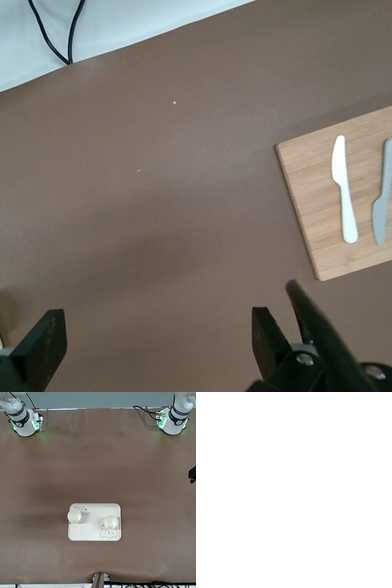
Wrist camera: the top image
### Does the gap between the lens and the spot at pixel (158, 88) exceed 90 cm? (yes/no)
no

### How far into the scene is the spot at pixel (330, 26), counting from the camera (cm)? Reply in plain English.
The spot at pixel (330, 26) has a depth from the camera of 51.9 cm.

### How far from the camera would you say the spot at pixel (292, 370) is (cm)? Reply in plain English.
The spot at pixel (292, 370) sits 9.9 cm from the camera.

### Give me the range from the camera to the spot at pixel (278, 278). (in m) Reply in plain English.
Along the camera's viewing axis, the spot at pixel (278, 278) is 0.536 m out.

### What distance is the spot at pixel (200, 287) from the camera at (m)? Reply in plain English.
The spot at pixel (200, 287) is at a depth of 0.535 m.

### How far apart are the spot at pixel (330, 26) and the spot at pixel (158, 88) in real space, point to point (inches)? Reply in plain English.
The vector from the spot at pixel (330, 26) to the spot at pixel (158, 88) has a length of 11.6 in.

